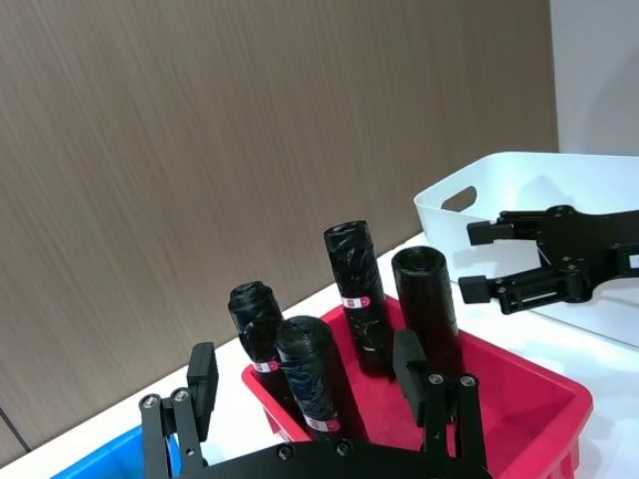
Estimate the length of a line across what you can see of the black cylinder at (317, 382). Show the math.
Actual span ≈ 3.9 cm
Opposite edges: (292, 391), (345, 373)
Apparent span = √((345 - 292)² + (391 - 373)²) = 56 px
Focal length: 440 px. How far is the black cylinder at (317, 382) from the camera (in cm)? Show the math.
Depth = focal length × actual span / apparent span = 440 × 3.9 / 56 = 30.6 cm
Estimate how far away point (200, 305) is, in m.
0.584
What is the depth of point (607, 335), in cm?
42.0
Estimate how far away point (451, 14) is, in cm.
68.4
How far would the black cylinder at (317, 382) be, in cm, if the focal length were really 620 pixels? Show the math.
Depth = focal length × actual span / apparent span = 620 × 3.9 / 56 = 43.2 cm
